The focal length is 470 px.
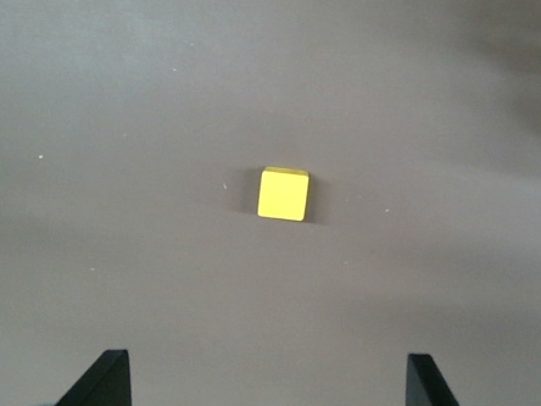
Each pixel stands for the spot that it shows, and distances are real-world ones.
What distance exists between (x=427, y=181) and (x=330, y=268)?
6.07 inches

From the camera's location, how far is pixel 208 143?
0.553 m

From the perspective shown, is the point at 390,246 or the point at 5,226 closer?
the point at 390,246

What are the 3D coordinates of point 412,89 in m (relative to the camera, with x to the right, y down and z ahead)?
(0.160, -0.128, 0.519)

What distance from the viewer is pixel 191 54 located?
537 millimetres

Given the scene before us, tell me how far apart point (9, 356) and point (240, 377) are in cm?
30.0

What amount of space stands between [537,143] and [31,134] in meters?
0.590

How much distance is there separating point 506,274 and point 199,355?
0.391 m

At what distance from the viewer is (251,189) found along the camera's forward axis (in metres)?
0.559

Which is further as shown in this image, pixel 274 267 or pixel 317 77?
pixel 274 267

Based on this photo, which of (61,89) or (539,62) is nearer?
(539,62)

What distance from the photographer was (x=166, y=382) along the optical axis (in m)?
0.617

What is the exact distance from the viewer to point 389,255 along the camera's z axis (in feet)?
1.828

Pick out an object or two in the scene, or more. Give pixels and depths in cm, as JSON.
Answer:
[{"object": "block", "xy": [283, 194], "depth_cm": 50.4}]

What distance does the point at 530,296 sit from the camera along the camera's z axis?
0.549 metres

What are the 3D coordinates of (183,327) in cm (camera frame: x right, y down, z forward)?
(-10.8, 15.5, 60.0)

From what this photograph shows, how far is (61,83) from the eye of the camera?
0.558 meters

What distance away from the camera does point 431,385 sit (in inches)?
4.84
